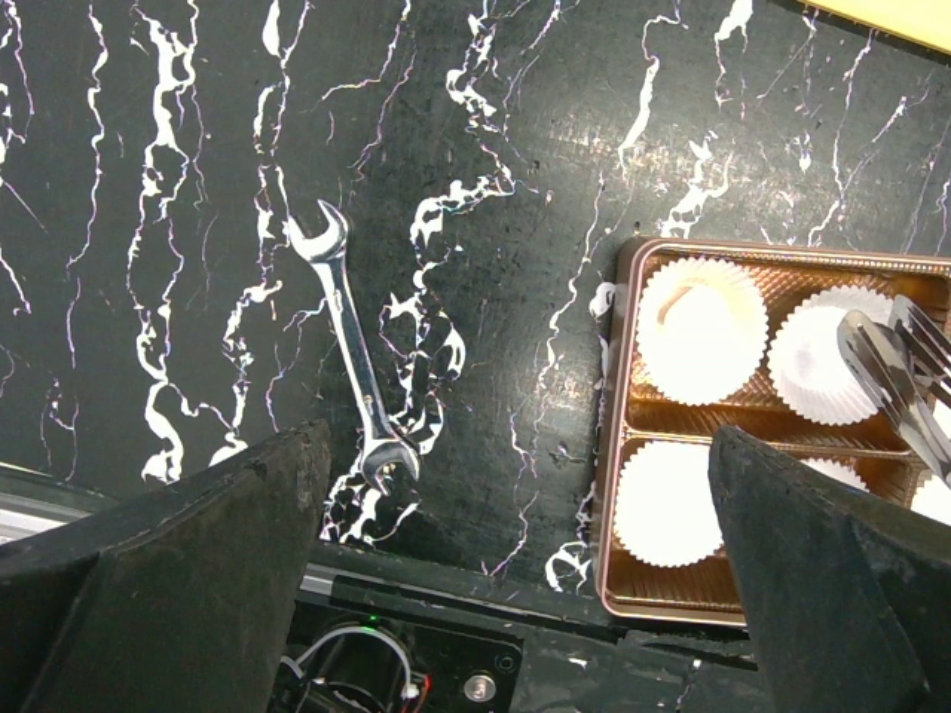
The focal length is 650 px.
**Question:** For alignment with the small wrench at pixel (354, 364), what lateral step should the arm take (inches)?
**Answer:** left: 3.8 in

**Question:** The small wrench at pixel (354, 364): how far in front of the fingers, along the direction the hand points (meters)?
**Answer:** around 0.156 m

